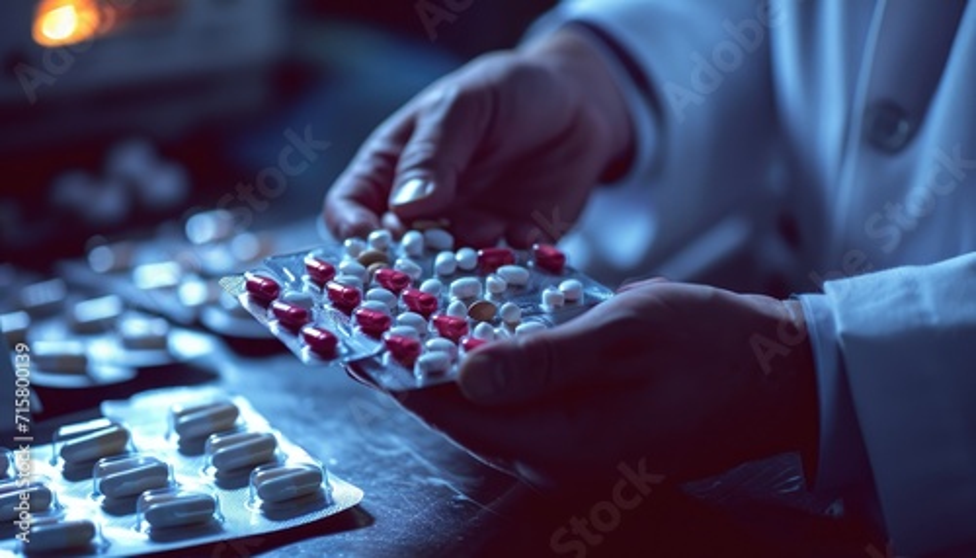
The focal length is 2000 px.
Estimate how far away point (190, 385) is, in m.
0.69
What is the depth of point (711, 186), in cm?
82.8
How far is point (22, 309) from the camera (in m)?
0.74
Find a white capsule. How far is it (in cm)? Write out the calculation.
Location: (176, 508)
Opposite edges: (139, 508), (215, 508)
Span in the image = 215 - 139 = 76 px
Real span ≈ 2.2 cm
Distance from the camera = focal length * real span / span in the image = 2000 * 2.2 / 76 = 57.9 cm
